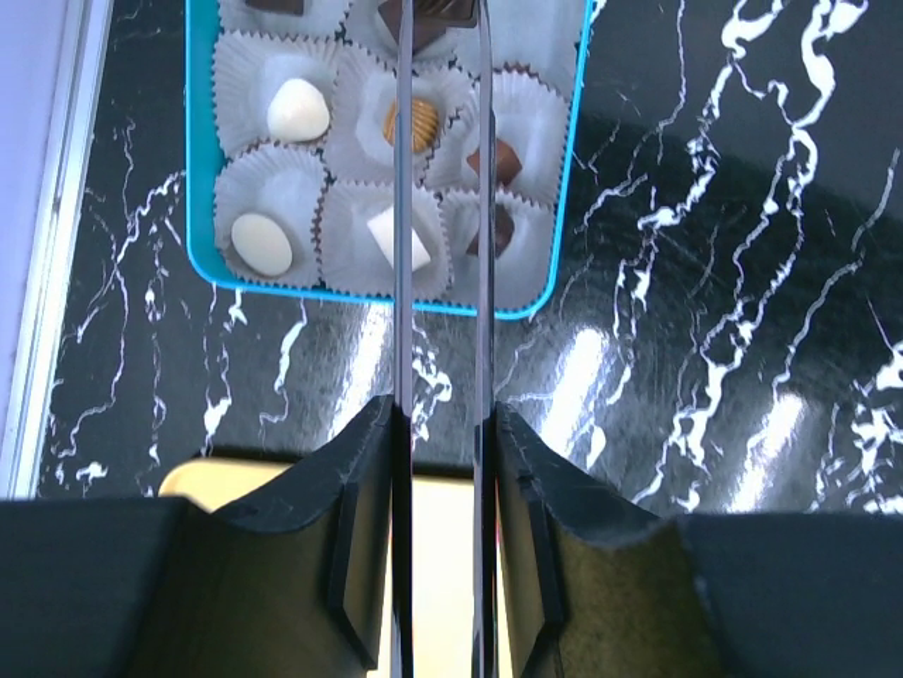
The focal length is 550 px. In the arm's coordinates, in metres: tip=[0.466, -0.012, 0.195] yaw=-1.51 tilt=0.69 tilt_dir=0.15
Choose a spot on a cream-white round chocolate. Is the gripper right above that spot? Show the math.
Cream-white round chocolate: at (299, 112)
Spot straight below the gripper: (471, 322)
Error right in the image ≈ -0.090 m
Error up in the image ≈ 0.112 m
Image right, in the arm's axes = (cos(yaw), sin(yaw)) = (cos(-1.51), sin(-1.51)) = (0.061, -0.998)
Image up, in the arm's axes = (-sin(yaw), cos(yaw)) = (0.998, 0.061)
Move = error right × image right + error up × image up = -0.090 × (0.061, -0.998) + 0.112 × (0.998, 0.061) = (0.106, 0.097) m
Goal = tip + move = (0.466, -0.012) + (0.106, 0.097) = (0.572, 0.085) m
Length of the move = √(0.106² + 0.097²) = 0.144 m
Lined up (within 0.02 m)? 0.144 ≥ 0.02, so no
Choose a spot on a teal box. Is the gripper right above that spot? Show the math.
Teal box: at (205, 158)
Spot straight below the gripper: (471, 322)
Error right in the image ≈ -0.137 m
Error up in the image ≈ 0.087 m
Image right, in the arm's axes = (cos(yaw), sin(yaw)) = (cos(-1.51), sin(-1.51)) = (0.061, -0.998)
Image up, in the arm's axes = (-sin(yaw), cos(yaw)) = (0.998, 0.061)
Move = error right × image right + error up × image up = -0.137 × (0.061, -0.998) + 0.087 × (0.998, 0.061) = (0.078, 0.142) m
Goal = tip + move = (0.466, -0.012) + (0.078, 0.142) = (0.544, 0.130) m
Length of the move = √(0.078² + 0.142²) = 0.162 m
Lined up (within 0.02 m)? 0.162 ≥ 0.02, so no
